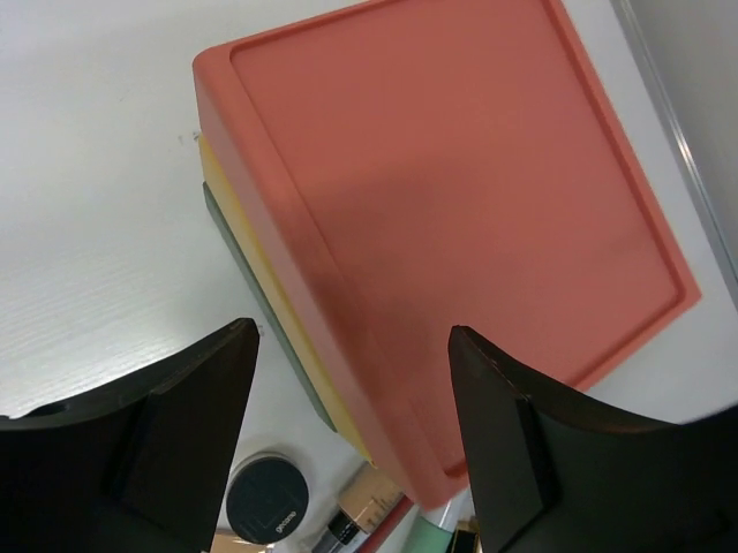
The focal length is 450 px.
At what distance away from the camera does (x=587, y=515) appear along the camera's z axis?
0.195 ft

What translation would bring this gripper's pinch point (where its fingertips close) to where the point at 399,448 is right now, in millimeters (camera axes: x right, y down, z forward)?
(18, 50, 29)

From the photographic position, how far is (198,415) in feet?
0.33

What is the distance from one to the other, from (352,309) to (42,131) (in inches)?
12.53

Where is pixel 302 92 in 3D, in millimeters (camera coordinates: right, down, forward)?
(-26, -74, 178)

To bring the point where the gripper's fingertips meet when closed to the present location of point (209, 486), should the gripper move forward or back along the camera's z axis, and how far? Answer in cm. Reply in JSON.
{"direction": "back", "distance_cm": 4.1}

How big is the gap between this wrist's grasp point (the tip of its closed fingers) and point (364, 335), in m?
0.03

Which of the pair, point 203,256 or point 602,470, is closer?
point 602,470

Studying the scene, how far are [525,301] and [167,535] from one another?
6.44 inches

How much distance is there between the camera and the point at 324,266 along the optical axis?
0.17 m

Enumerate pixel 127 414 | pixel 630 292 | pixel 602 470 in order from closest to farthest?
1. pixel 602 470
2. pixel 127 414
3. pixel 630 292

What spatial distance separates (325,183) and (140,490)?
5.02 inches

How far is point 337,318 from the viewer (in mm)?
174

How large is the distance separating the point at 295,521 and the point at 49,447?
33.5cm

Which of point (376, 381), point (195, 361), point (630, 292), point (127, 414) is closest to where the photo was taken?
point (127, 414)

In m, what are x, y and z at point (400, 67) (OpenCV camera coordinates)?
(0.014, -0.092, 0.194)

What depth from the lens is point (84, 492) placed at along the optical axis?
0.06m

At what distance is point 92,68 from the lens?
356 mm

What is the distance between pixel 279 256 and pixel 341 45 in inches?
3.60

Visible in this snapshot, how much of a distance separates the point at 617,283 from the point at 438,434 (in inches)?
4.64

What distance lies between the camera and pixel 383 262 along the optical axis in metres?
0.18

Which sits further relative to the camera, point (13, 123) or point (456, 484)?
point (13, 123)

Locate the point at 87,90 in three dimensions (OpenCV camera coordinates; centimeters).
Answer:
(-22.2, -15.0, 35.3)

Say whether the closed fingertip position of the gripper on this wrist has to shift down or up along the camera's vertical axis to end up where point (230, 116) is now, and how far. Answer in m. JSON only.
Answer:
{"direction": "up", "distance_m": 0.078}

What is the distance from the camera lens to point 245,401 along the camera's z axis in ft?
0.45

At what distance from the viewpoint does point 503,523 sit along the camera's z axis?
0.09 m

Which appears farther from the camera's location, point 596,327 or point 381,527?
point 381,527
